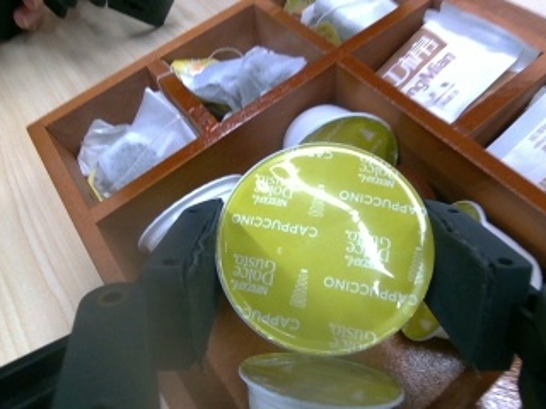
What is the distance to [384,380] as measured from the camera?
4.65 inches

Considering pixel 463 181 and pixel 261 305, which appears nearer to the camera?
pixel 261 305

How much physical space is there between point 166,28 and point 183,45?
0.11 metres

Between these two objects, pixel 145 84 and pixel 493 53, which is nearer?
pixel 493 53

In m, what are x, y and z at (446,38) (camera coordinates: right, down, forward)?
(0.082, -0.078, 0.171)

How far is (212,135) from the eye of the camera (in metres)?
0.15

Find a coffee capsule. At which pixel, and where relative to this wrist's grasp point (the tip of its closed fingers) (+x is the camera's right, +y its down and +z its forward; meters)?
(323, 247), offset (-0.001, 0.004, -0.026)

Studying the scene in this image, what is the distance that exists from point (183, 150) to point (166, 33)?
0.557 feet

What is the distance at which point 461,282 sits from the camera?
77 mm

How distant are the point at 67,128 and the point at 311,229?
0.478ft

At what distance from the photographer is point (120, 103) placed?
18.4 cm

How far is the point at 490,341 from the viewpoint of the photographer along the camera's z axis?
7.1 cm

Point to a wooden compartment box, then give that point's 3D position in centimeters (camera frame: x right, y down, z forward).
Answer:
(70, 128), at (-9.6, -3.6, 17.9)

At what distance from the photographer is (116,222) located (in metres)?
0.15

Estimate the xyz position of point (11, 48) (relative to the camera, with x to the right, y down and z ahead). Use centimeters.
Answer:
(-20.5, -12.3, 29.6)

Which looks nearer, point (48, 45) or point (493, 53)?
point (493, 53)

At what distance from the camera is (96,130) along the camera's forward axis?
184 mm

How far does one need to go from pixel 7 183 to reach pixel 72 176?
0.10 meters

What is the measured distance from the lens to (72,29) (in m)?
0.30
